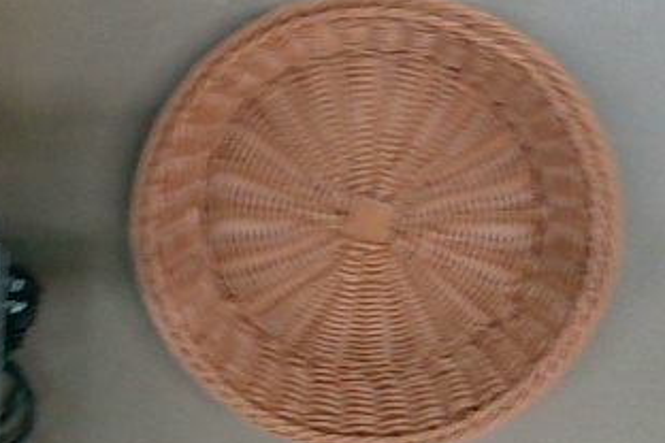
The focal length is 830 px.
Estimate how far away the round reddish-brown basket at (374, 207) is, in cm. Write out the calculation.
Actual span ~ 29.4 cm
Edge pixels: (137, 265), (615, 178)
Apparent span = sqrt((615 - 137)**2 + (265 - 178)**2) = 486 px
Depth = focal length * actual span / apparent span = 830 * 29.4 / 486 = 50.2 cm
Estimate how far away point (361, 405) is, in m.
0.55
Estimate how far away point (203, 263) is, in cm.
54.4
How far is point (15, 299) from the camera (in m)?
0.55
